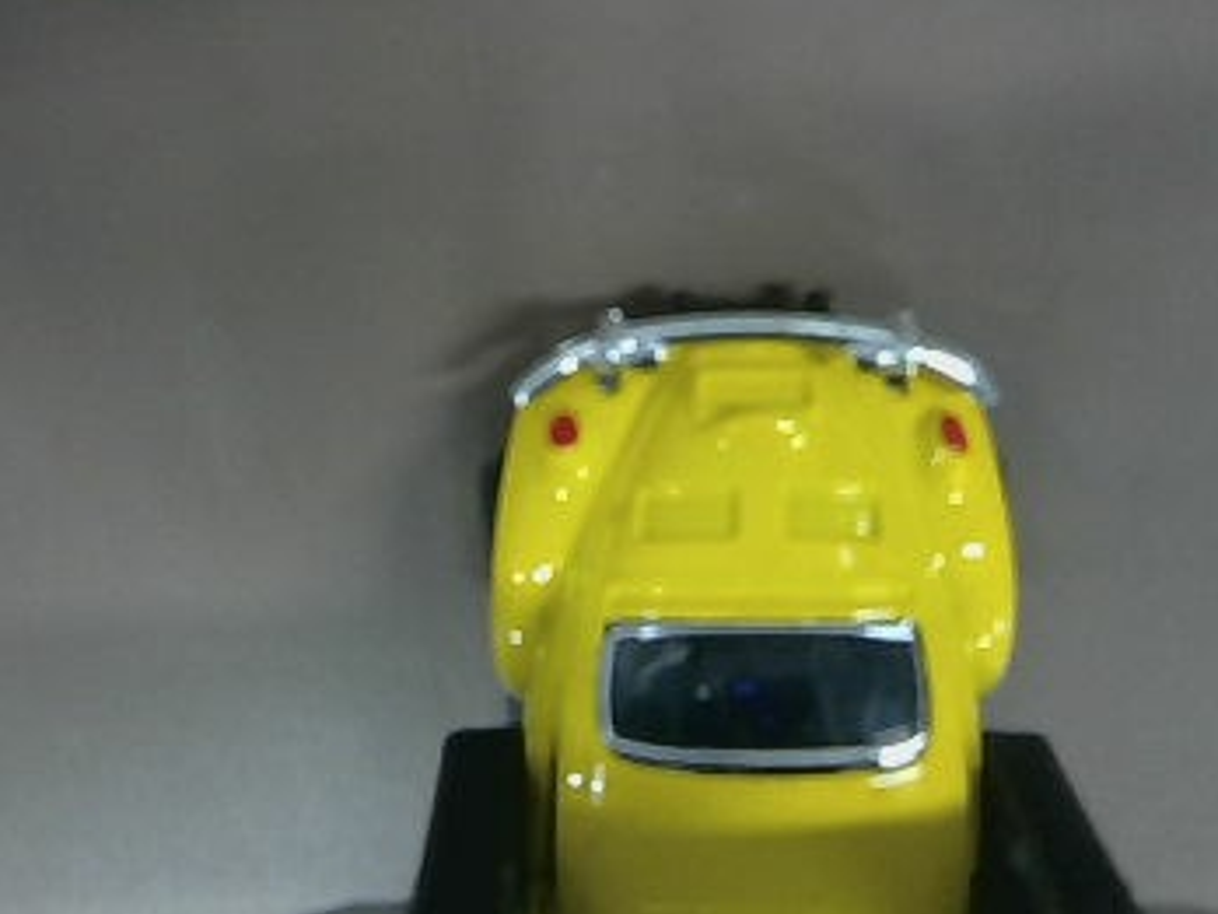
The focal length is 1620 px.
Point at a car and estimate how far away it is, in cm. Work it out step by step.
Position in the image: (750, 565)
Opposite edges: (516, 695), (985, 695)
Apparent size = 985 - 516 = 469 px
Physical size ~ 4.1 cm
Depth = focal length * physical size / apparent size = 1620 * 4.1 / 469 = 14.2 cm
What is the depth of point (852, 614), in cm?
13.4
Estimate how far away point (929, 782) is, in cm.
13.2
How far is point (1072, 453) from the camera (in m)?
0.157
